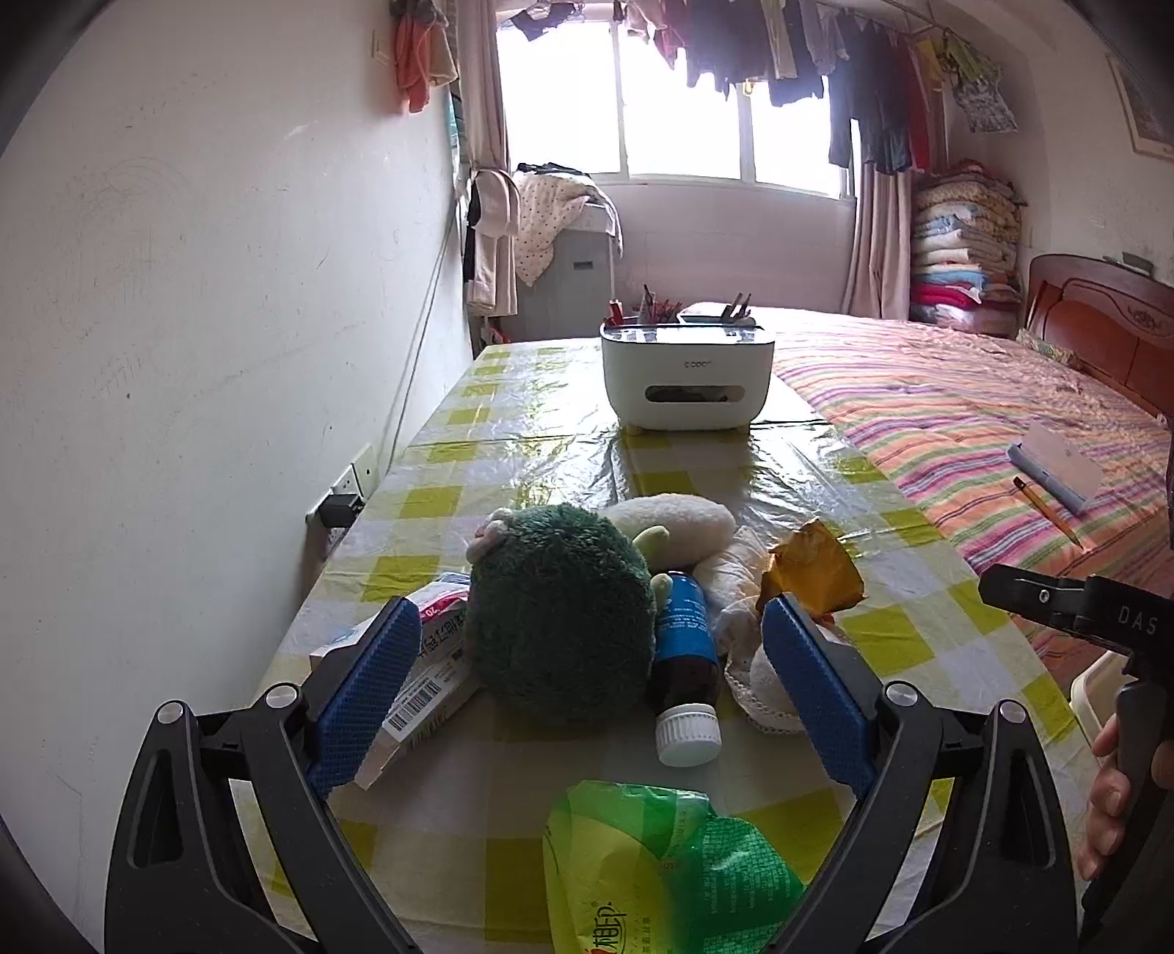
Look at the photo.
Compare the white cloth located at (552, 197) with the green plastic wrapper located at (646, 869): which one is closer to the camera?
the green plastic wrapper
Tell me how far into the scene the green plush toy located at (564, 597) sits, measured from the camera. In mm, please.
about 187 millimetres
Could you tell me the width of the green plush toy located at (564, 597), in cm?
about 8.9 centimetres
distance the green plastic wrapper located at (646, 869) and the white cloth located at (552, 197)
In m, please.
about 2.166 metres
